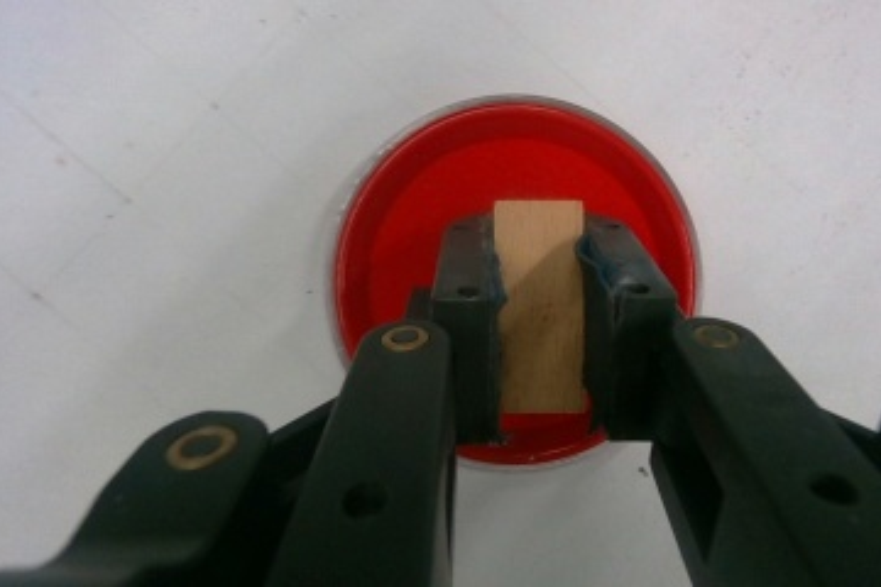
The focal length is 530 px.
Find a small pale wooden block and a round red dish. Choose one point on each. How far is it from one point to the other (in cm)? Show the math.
Small pale wooden block: pixel (537, 226), depth ≈ 9.6 cm
Round red dish: pixel (505, 147), depth ≈ 11.2 cm
Gap in the image plane ≈ 2.0 cm
Depth gap = 11.2 - 9.6 = 1.6 cm
Total distance = sqrt(gap in the image plane^2 + depth gap^2) = sqrt(2.0^2 + 1.6^2) = 2.6 cm
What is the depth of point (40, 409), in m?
0.121
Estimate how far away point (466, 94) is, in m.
0.124
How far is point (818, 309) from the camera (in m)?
0.127
